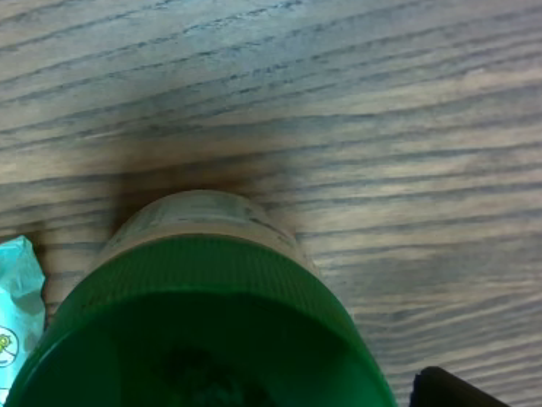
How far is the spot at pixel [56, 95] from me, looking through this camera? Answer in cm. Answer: Approximately 13.6 centimetres.
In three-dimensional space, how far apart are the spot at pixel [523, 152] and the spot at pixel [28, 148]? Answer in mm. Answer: The distance is about 153 millimetres.
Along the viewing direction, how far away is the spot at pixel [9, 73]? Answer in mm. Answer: I'd estimate 133 millimetres.
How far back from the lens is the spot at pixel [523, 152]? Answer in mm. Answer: That's 158 millimetres.
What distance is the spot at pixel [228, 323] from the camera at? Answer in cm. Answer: Close to 6.4 centimetres.
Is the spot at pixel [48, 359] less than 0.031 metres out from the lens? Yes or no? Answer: No.
